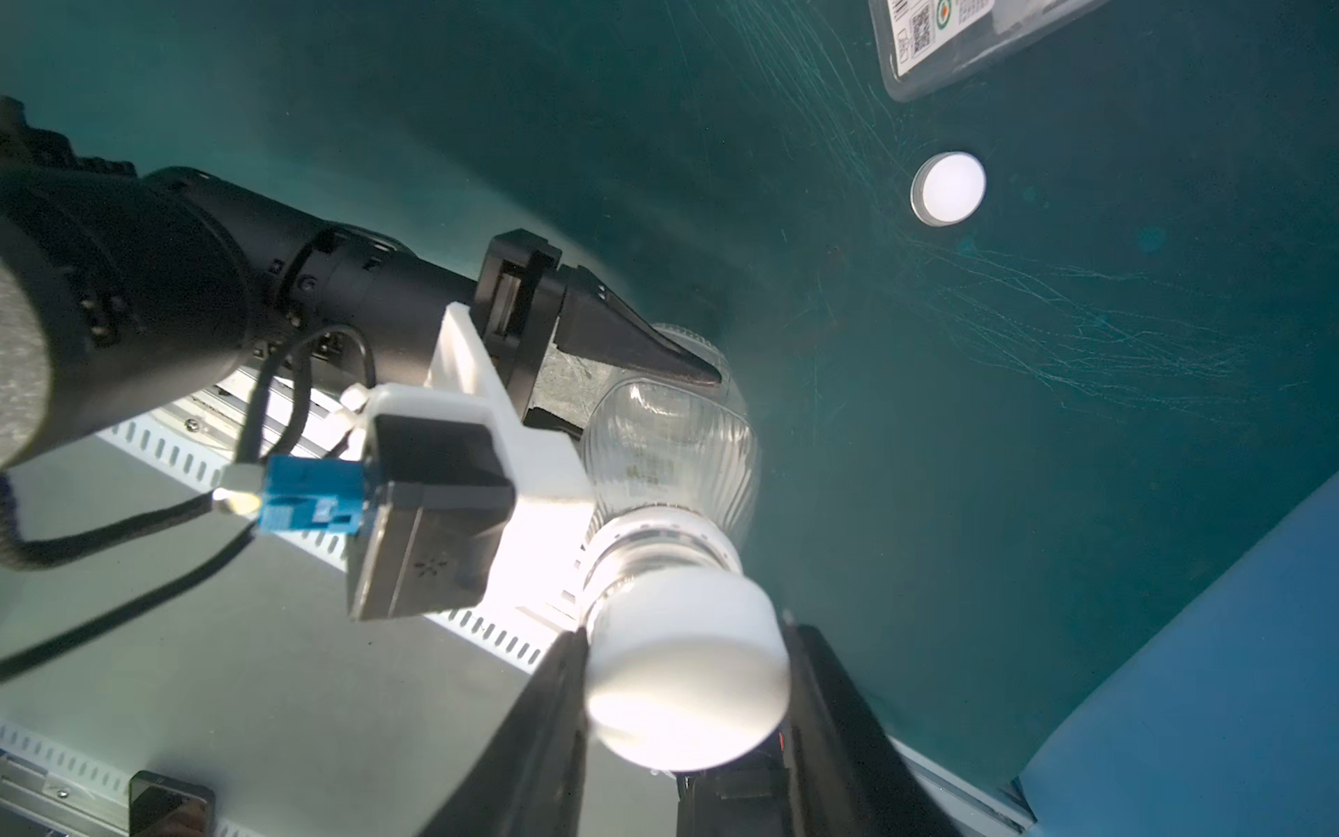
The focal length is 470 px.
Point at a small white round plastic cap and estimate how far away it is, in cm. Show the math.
Pixel: (690, 664)
Opposite edges: (687, 567), (687, 770)
Size in the image = 770 - 567 = 203 px
Physical size ≈ 3.5 cm
Depth = focal length × physical size / size in the image = 470 × 3.5 / 203 = 8.1 cm
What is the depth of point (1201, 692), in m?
0.360
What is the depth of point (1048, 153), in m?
0.295
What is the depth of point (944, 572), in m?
0.378
